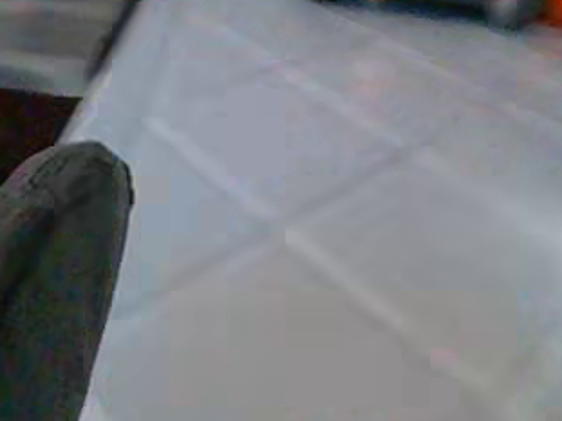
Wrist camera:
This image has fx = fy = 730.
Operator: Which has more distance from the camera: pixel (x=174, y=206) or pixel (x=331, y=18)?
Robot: pixel (x=331, y=18)
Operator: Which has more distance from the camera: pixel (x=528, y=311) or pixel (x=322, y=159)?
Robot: pixel (x=322, y=159)
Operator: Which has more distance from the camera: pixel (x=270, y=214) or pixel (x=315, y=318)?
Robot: pixel (x=270, y=214)
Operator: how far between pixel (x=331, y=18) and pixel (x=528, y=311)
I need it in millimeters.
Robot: 295
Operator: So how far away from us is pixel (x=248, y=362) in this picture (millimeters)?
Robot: 217
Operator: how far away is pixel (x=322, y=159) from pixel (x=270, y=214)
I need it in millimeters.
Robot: 52
